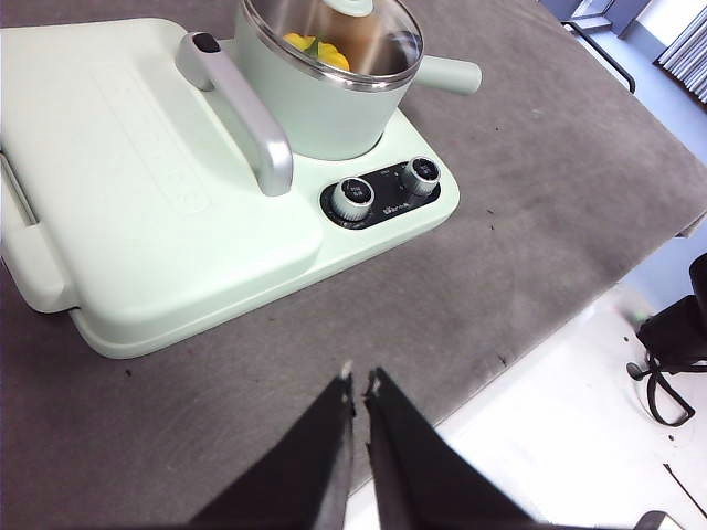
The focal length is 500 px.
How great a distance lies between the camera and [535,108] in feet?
2.44

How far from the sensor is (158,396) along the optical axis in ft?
1.14

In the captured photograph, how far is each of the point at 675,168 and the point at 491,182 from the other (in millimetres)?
393

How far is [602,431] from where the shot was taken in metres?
0.47

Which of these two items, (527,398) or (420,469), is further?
(527,398)

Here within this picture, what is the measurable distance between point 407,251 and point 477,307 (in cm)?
8.9

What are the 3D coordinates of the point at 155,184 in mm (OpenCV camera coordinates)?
(-137, -53, 333)

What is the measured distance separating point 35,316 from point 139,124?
151mm

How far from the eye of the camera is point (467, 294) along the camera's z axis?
0.50m

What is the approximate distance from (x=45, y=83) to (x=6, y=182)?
8.0 cm

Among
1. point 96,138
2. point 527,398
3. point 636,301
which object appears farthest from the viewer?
point 636,301

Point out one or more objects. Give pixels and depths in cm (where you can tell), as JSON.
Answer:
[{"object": "steamer", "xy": [315, 112], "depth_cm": 40.0}, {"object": "pumpkin", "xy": [299, 43]}]

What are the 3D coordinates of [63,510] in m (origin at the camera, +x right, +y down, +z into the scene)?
(-0.177, 0.145, 0.297)

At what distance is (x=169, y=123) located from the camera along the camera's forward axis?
0.36m

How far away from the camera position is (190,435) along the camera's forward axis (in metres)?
0.34

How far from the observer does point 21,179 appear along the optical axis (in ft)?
1.02

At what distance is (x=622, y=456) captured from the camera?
18.05 inches

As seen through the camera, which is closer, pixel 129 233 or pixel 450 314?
pixel 129 233
